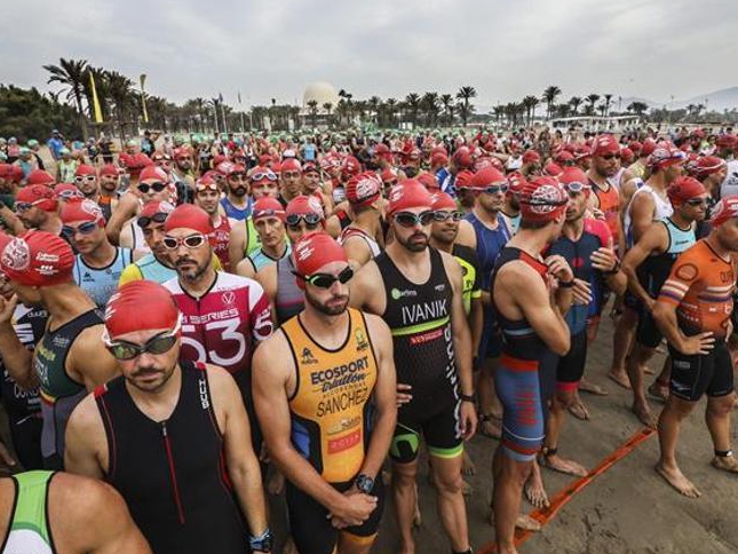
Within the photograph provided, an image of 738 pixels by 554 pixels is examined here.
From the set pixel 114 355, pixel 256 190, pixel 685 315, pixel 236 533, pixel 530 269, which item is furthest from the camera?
pixel 256 190

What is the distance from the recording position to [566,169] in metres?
4.67

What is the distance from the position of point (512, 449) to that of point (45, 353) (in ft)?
9.96

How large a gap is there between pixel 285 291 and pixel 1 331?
1.80 m

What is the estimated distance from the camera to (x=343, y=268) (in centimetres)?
240

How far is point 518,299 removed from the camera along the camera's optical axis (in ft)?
9.71

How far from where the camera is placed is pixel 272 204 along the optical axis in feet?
14.3

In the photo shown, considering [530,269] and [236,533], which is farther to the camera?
[530,269]

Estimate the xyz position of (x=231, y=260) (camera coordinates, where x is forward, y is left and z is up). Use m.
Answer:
(5.08, 1.54, 0.19)

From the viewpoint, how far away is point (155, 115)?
72.1 m

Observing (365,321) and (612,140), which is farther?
(612,140)

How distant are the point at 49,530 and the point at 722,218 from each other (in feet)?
15.3

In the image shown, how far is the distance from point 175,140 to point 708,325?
41.6 meters

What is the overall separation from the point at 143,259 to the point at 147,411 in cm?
212

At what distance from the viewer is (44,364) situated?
2.59 m

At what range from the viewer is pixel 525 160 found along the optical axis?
9.52m

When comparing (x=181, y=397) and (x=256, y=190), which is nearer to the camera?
(x=181, y=397)

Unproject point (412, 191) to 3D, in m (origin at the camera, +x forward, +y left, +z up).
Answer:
(3.21, -0.32, 0.62)

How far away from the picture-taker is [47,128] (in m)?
46.4

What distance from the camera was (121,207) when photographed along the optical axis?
6599 mm

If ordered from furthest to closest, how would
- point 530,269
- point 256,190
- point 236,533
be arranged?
point 256,190 > point 530,269 > point 236,533

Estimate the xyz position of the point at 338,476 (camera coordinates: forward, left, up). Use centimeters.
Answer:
(259, 17, -116)

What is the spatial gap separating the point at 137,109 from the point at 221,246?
64696 mm
